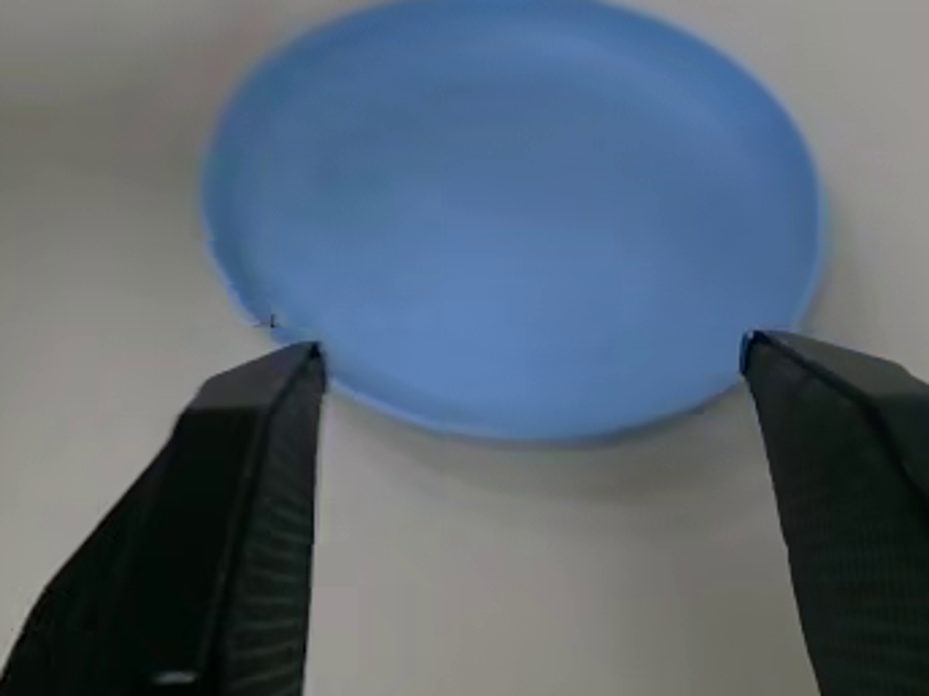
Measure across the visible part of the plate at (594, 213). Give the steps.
True span ≈ 18.4 cm
Edge pixels: (204, 213), (824, 213)
Apparent span = 824 − 204 = 620 px
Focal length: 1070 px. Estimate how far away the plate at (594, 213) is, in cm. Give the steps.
Depth = focal length × true span ÷ apparent span = 1070 × 18.4 ÷ 620 = 31.8 cm
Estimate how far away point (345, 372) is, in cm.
29.3
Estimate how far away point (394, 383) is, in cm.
29.1
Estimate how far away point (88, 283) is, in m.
0.32
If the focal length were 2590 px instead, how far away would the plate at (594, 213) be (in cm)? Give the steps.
Depth = focal length × true span ÷ apparent span = 2590 × 18.4 ÷ 620 = 76.9 cm
